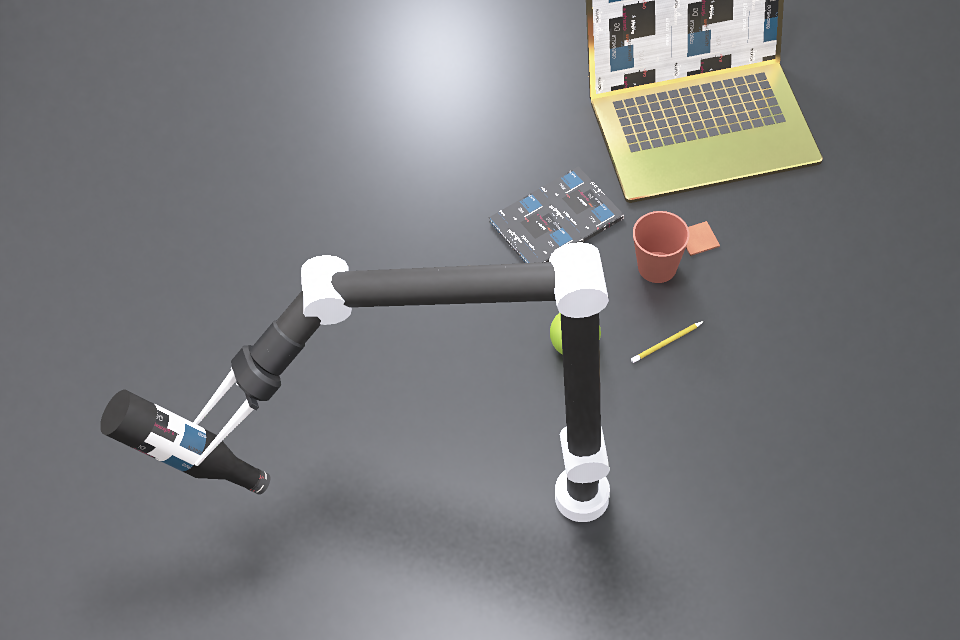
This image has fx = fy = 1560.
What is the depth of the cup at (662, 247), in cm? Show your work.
Actual span ≈ 10.7 cm
Edges: (657, 211), (668, 280)
Span in the image = √((668 - 657)² + (280 - 211)²) = 70 px
Distance from the camera = focal length · actual span / span in the image = 1560 · 10.7 / 70 = 238.5 cm
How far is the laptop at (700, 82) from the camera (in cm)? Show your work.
Actual span ≈ 33.0 cm
Edges: (591, 105), (781, 66)
Span in the image = √((781 - 591)² + (105 - 66)²) = 194 px
Distance from the camera = focal length · actual span / span in the image = 1560 · 33.0 / 194 = 265.4 cm
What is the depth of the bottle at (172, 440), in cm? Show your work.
Actual span ≈ 23.7 cm
Edges: (106, 407), (266, 487)
Span in the image = √((266 - 106)² + (487 - 407)²) = 179 px
Distance from the camera = focal length · actual span / span in the image = 1560 · 23.7 / 179 = 206.5 cm
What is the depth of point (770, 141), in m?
2.532
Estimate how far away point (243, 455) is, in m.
2.256
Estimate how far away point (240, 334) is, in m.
2.372
